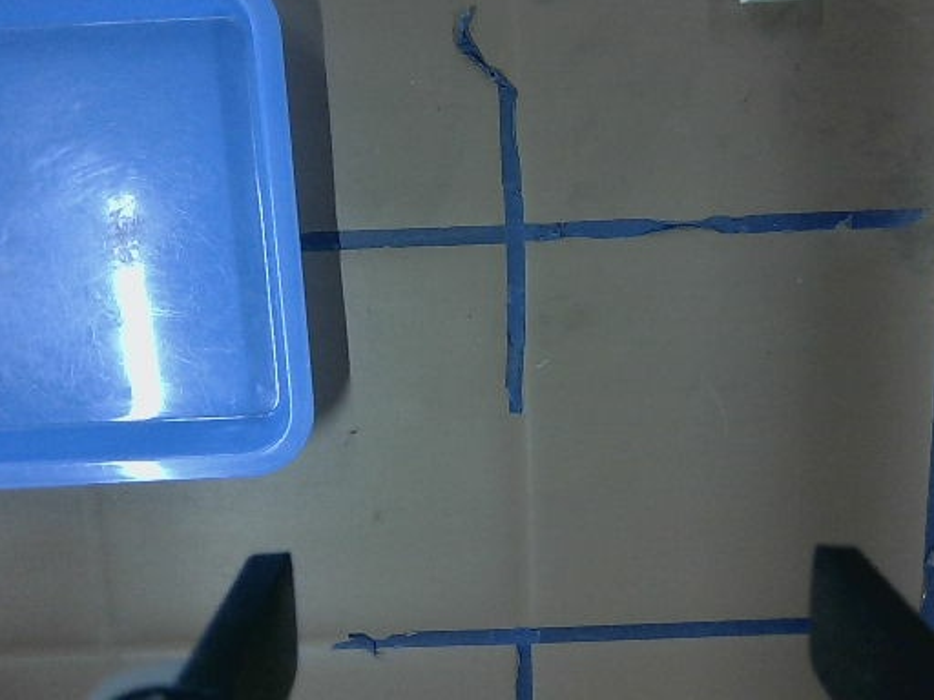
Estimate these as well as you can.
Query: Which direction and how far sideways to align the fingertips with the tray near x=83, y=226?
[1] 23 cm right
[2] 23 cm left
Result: 2
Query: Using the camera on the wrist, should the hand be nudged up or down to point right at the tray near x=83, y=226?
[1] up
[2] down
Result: 1
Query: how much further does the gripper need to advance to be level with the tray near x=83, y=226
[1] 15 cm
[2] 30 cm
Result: 2
